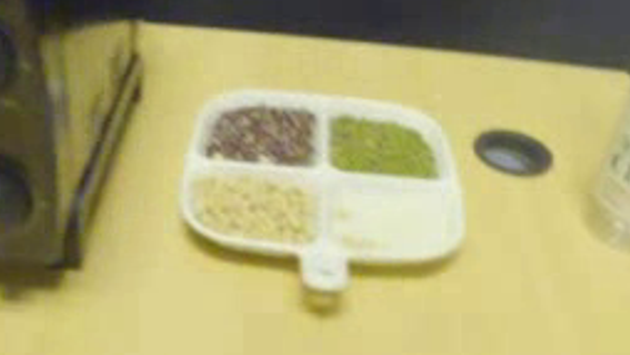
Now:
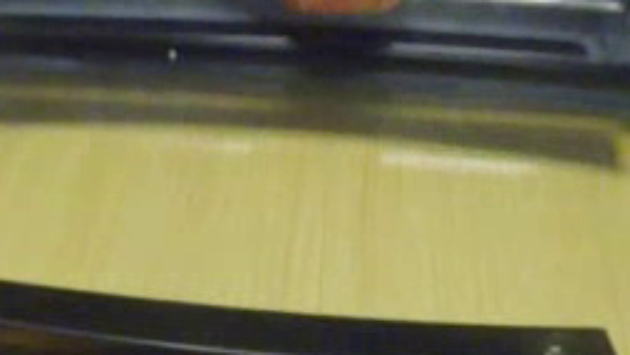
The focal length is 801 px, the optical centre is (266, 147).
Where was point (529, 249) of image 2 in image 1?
out of view
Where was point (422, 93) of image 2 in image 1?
out of view
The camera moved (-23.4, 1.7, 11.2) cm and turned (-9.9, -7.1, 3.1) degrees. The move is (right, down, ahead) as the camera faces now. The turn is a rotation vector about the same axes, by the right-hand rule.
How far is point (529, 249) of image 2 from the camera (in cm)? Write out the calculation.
Match in image 1: out of view, so can't triangulate
Depth ≈ 23.0 cm
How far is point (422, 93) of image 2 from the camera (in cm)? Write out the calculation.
Match in image 1: out of view, so can't triangulate
Depth ≈ 25.8 cm
